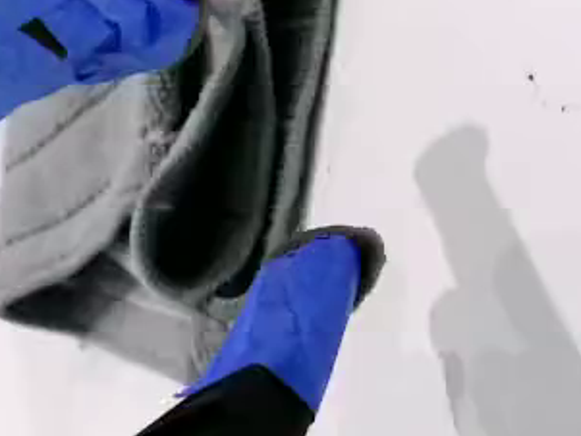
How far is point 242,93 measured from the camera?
18.3 cm

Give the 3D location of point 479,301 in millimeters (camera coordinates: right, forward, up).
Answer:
(29, 135, -13)

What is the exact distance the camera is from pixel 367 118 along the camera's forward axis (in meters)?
0.17

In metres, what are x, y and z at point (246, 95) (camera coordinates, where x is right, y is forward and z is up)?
(-0.009, 0.182, 0.025)

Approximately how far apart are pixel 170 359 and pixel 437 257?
0.09 metres

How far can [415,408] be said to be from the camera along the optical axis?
0.471 ft

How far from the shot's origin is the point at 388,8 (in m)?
0.17

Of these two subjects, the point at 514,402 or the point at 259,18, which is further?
the point at 259,18

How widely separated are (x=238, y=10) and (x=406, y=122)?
4.4cm

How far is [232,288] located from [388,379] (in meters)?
0.05

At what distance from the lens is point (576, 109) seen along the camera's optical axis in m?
0.12

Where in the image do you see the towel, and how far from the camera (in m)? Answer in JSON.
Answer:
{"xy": [157, 91], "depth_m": 0.194}

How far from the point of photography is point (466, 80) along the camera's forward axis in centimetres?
14.6

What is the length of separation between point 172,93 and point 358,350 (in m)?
0.07

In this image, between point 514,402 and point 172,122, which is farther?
point 172,122

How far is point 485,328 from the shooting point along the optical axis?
0.13 m

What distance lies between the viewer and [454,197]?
0.471 feet

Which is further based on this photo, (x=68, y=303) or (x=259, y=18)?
(x=68, y=303)
